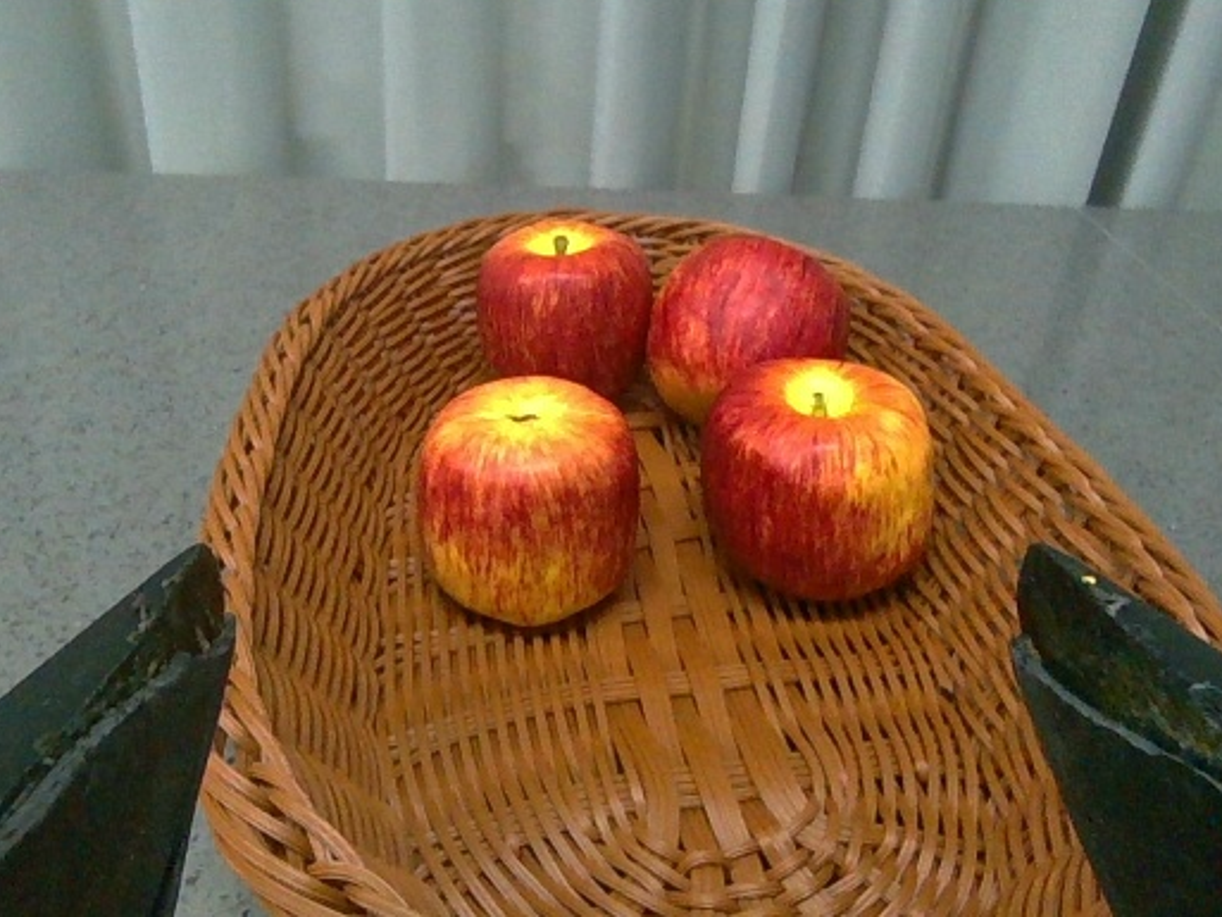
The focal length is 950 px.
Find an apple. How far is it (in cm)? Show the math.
Pixel: (527, 496)
Opposite edges: (527, 377), (527, 627)
Size in pixels = 627 − 377 = 250 px
Physical size ≈ 7.2 cm
Depth = focal length × physical size / size in pixels = 950 × 7.2 / 250 = 27.4 cm
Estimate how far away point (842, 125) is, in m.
0.658
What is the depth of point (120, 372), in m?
0.426
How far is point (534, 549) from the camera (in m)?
0.253
